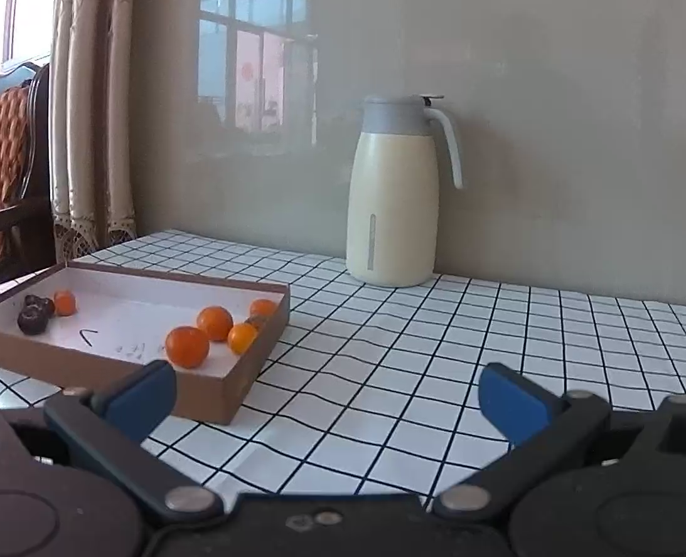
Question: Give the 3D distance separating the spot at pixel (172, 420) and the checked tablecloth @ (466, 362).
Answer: About 29.1 centimetres, straight-line.

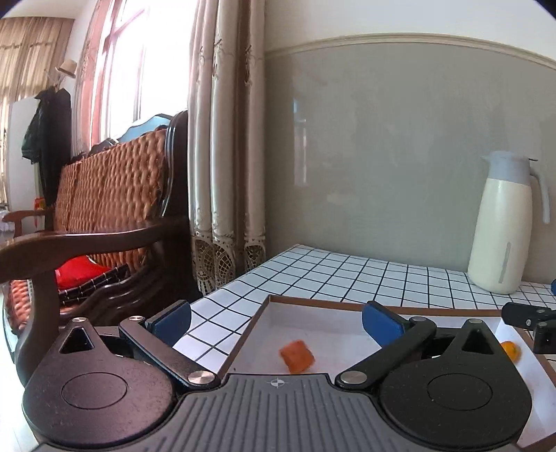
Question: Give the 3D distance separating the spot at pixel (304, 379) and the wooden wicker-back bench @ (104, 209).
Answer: About 109.8 centimetres, straight-line.

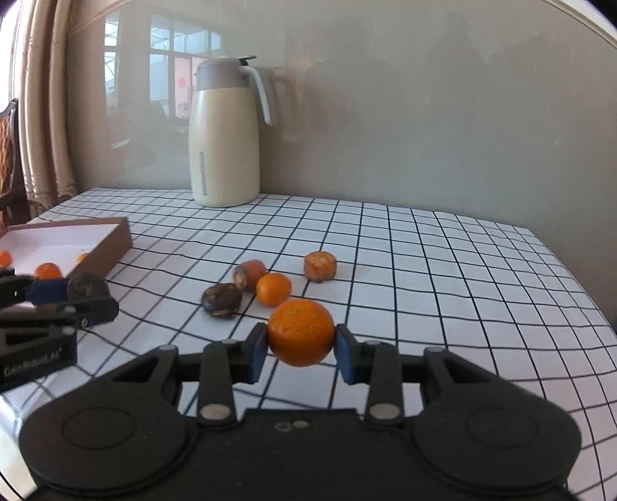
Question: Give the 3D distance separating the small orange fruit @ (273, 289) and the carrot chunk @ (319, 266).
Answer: About 6.4 centimetres, straight-line.

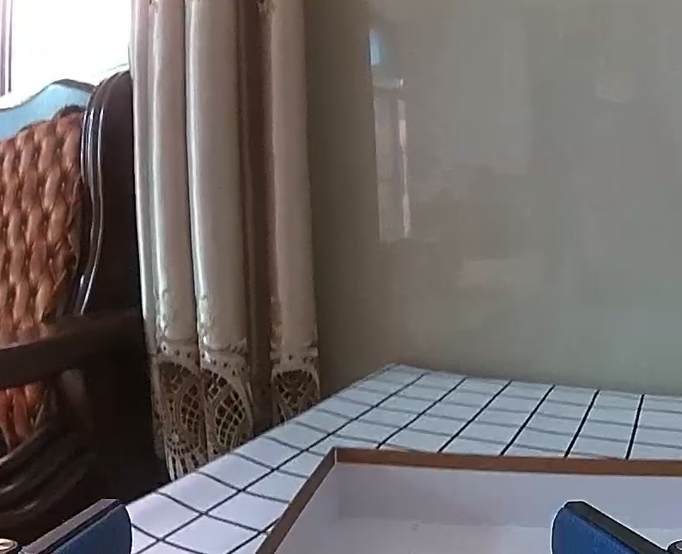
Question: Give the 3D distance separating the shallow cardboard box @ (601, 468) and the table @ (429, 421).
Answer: About 22.7 centimetres, straight-line.

